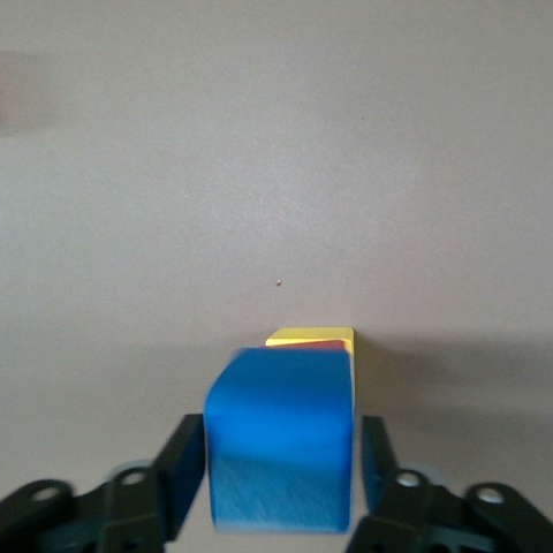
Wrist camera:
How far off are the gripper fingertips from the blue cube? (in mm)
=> 24 millimetres
